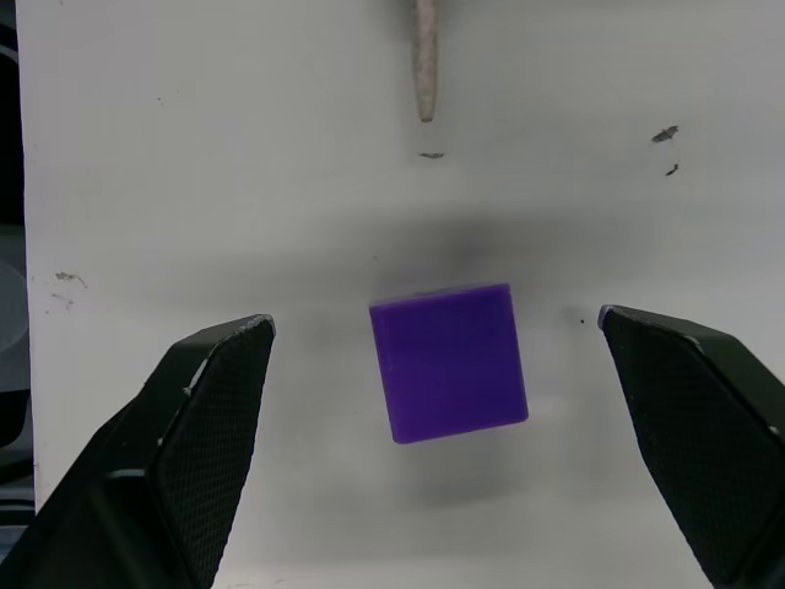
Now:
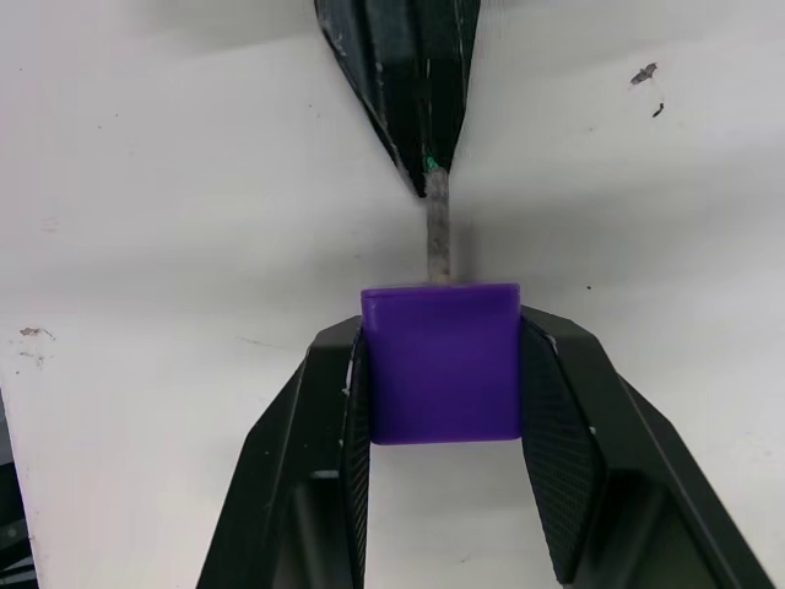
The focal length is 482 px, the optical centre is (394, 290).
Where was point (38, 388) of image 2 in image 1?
[63, 329]
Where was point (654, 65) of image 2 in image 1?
[675, 128]
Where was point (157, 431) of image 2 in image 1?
hidden
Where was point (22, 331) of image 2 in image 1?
[57, 275]
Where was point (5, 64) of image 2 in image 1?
[83, 28]
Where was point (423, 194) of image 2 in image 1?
moved
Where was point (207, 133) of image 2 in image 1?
[257, 121]
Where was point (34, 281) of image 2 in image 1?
[76, 231]
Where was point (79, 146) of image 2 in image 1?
[137, 113]
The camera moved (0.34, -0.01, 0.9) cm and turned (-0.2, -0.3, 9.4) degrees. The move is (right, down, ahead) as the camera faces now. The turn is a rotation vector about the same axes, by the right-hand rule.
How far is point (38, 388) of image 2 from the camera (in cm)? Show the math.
Match in image 1: (63, 329)
Lens distortion: small
Corrected for the turn = (63, 329) rotated by (0.2, 0.3, -9.4) degrees = (77, 380)
Shift in x = 77 - 38 = 39 px
Pixels from centre = 77 - 394 = -317 px
Depth = (focal length * move right - pixels from centre * move ahead) / shift = (482 * 0.34 - (-317) * 0.9) / 39 = (163.88 - (-285.3)) / 39 = 449.18 / 39 = 11.5 cm
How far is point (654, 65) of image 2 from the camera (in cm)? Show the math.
Match in image 1: (675, 128)
Lens distortion: small
Corrected for the turn = (675, 128) rotated by (0.2, 0.3, -9.4) degrees = (648, 82)
Shift in y = 82 - 65 = 17 px
Pixels from centre = 82 - 290 = -208 px
Depth = (focal length * move down - pixels from centre * move ahead) / shift = (482 * (-0.01) - (-208) * 0.9) / 17 = (-4.82 - (-187.2)) / 17 = 182.38 / 17 = 10.7 cm
